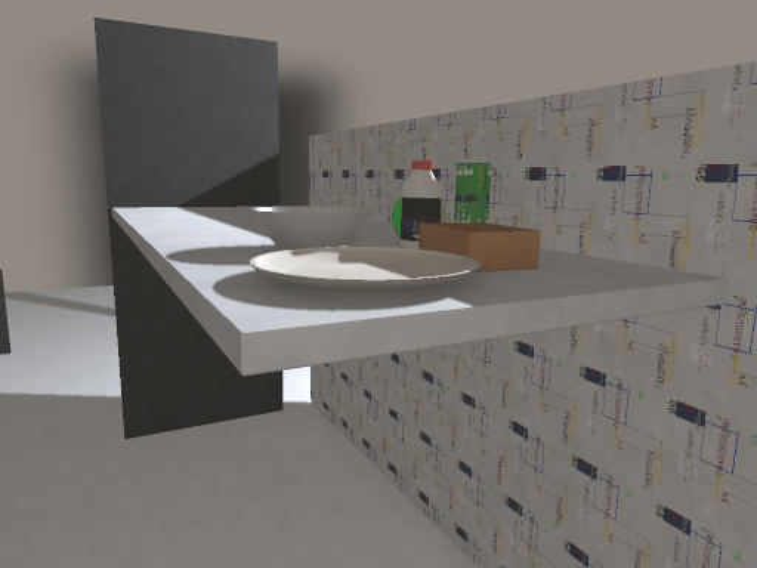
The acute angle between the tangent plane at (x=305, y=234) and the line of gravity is 37°.
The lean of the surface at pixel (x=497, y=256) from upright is 0°.
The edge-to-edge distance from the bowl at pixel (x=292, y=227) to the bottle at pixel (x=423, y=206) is 1.4 in.
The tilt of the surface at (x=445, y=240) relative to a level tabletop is 90°.
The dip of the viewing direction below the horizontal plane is 11°.
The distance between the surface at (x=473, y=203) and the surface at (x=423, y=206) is 3.4 in.
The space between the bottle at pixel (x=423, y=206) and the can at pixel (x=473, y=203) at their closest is 1.3 in.
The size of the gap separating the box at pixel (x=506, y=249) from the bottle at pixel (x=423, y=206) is 2.1 in.
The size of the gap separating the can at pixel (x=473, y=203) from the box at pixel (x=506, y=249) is 2.5 in.
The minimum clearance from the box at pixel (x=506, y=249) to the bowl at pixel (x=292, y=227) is 3.1 in.
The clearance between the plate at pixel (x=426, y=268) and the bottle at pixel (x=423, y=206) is 4.7 in.
